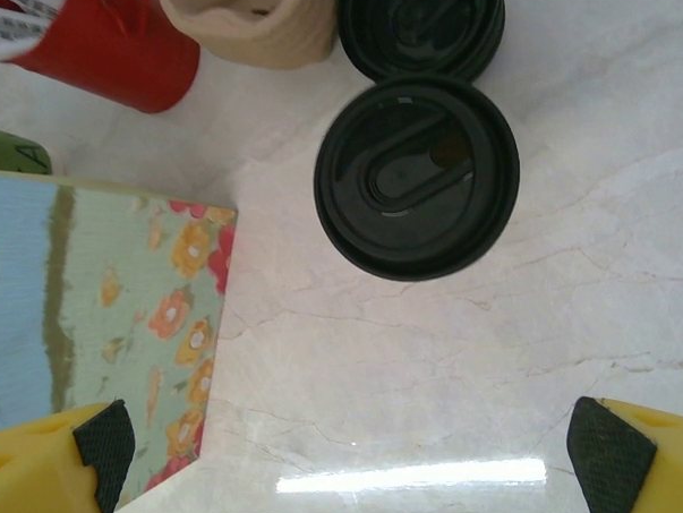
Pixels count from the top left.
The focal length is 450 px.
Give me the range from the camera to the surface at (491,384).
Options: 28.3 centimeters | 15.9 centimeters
28.3 centimeters
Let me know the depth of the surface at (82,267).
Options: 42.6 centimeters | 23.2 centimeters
23.2 centimeters
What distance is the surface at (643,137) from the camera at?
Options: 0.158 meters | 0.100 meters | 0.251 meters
0.251 meters
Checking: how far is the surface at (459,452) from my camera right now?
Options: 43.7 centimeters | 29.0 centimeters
29.0 centimeters
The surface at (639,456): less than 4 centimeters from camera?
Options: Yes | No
No
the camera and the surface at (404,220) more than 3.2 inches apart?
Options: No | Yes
Yes
